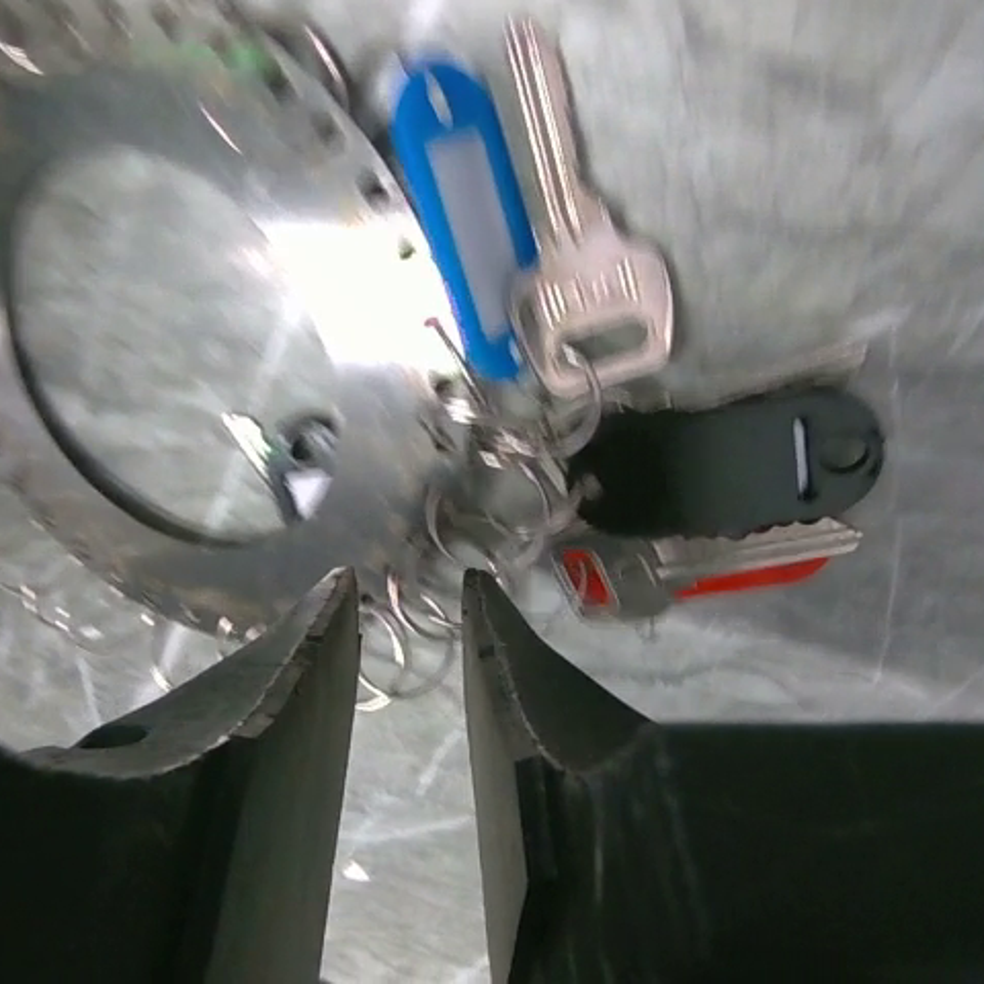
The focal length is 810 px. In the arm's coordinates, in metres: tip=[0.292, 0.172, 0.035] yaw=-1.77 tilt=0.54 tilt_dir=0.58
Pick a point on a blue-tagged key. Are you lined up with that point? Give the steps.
Blue-tagged key: pixel (449, 144)
Going straight down, the gripper lands at: (442, 542)
Gap right in the image ≈ 0.003 m
Gap up in the image ≈ 0.075 m
Image right, in the arm's axes = (cos(yaw), sin(yaw)) = (cos(-1.77), sin(-1.77)) = (-0.198, -0.980)
Image up, in the arm's axes = (-sin(yaw), cos(yaw)) = (0.980, -0.198)
Move = gap right × image right + gap up × image up = 0.003 × (-0.198, -0.980) + 0.075 × (0.980, -0.198) = (0.073, -0.018) m
Goal = tip + move = (0.292, 0.172) + (0.073, -0.018) = (0.365, 0.154) m
Length of the move = √(0.073² + (-0.018)²) = 0.075 m
Lined up (within 0.02 m)? 0.075 ≥ 0.02, so no
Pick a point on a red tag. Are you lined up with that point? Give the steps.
Red tag: pixel (581, 564)
Going straight down, the gripper lands at: (442, 542)
Gap right in the image ≈ 0.028 m
Gap up in the image ≈ 0.001 m
Image right, in the arm's axes = (cos(yaw), sin(yaw)) = (cos(-1.77), sin(-1.77)) = (-0.198, -0.980)
Image up, in the arm's axes = (-sin(yaw), cos(yaw)) = (0.980, -0.198)
Move = gap right × image right + gap up × image up = 0.028 × (-0.198, -0.980) + 0.001 × (0.980, -0.198) = (-0.005, -0.028) m
Goal = tip + move = (0.292, 0.172) + (-0.005, -0.028) = (0.287, 0.144) m
Length of the move = √((-0.005)² + (-0.028)²) = 0.028 m
Lined up (within 0.02 m)? 0.028 ≥ 0.02, so no
